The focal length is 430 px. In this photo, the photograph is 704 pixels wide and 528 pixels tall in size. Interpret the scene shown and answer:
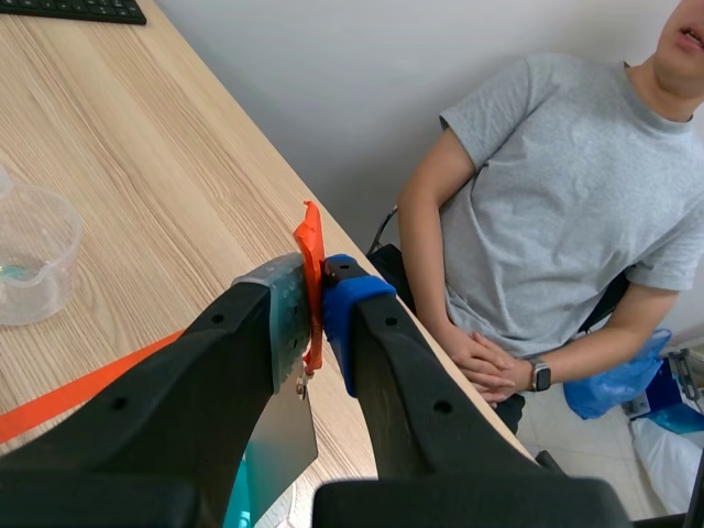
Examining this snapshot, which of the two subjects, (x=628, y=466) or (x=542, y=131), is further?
(x=628, y=466)

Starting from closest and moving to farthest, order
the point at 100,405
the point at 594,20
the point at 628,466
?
the point at 100,405 < the point at 594,20 < the point at 628,466

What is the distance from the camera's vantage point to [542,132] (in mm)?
744

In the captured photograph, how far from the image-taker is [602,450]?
5.743ft

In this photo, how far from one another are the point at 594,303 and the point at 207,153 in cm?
76.8

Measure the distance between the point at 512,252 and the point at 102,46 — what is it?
70.8cm

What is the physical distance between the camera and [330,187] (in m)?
1.099

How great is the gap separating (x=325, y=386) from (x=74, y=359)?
0.230m

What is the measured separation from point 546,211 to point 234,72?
656 millimetres

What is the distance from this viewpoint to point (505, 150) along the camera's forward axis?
78.6 cm

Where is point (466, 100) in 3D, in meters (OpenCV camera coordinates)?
(0.208, -0.308, 0.821)

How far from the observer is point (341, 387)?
0.460m

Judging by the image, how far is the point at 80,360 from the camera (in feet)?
1.181

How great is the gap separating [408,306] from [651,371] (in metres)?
1.453

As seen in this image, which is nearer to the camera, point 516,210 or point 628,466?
point 516,210

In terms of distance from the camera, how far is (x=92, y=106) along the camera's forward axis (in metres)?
0.523

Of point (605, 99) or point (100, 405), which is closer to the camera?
point (100, 405)

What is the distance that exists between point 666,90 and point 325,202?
747 millimetres

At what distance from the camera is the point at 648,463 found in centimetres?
178.0

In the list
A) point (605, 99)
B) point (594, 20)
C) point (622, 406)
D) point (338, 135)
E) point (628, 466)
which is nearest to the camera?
point (605, 99)

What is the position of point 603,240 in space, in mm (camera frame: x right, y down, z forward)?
(430, -38, 748)

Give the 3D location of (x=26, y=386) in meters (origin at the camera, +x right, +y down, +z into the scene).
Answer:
(-0.258, 0.097, 0.331)

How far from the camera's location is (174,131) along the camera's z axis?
562 millimetres
